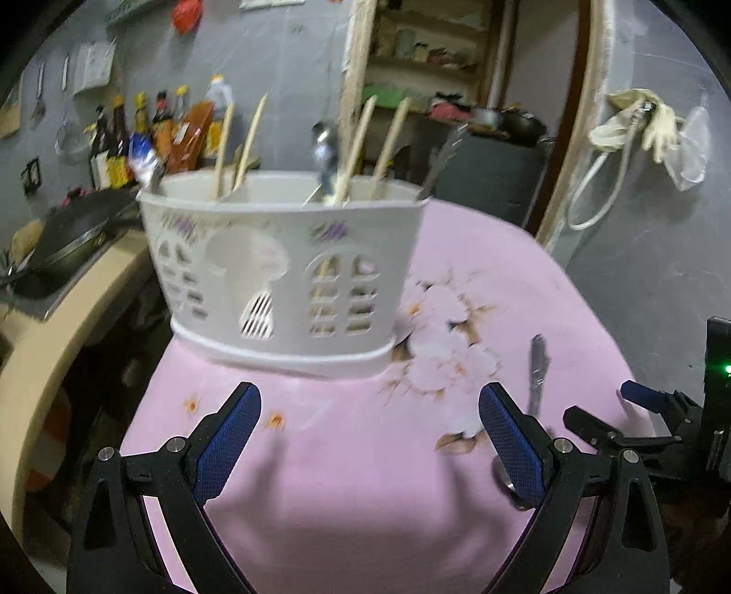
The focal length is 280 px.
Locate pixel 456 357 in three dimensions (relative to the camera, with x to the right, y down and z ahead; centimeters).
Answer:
(7.4, 4.0, 22.2)

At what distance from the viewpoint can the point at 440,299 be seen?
0.904ft

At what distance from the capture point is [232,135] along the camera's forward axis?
538 mm

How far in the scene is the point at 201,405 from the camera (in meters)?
0.161

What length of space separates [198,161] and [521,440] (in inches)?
31.29

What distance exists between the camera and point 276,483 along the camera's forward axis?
0.439 ft

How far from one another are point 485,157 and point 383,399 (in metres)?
1.125

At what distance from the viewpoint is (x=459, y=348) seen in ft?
0.757

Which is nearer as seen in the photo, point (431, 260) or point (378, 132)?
point (431, 260)

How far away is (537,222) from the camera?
0.836 meters

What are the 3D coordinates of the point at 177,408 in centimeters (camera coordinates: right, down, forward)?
(-13.2, 7.0, 15.5)

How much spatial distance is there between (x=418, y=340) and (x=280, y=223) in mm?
154

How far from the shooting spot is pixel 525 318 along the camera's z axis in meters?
0.271

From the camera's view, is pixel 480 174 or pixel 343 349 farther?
pixel 480 174

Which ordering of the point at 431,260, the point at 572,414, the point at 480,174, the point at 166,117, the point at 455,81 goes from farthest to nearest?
1. the point at 455,81
2. the point at 480,174
3. the point at 166,117
4. the point at 431,260
5. the point at 572,414

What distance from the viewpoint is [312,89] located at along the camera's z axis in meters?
0.532

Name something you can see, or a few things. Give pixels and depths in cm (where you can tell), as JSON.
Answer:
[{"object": "fork", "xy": [440, 161], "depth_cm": 13.3}, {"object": "pink flowered cloth", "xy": [342, 457], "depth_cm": 15.3}, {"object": "white plastic utensil holder", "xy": [283, 270], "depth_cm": 13.8}, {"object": "dark pan", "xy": [68, 242]}, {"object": "spoon", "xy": [325, 150], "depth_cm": 16.1}, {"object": "counter", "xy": [68, 310]}]

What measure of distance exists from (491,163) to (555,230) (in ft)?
1.352
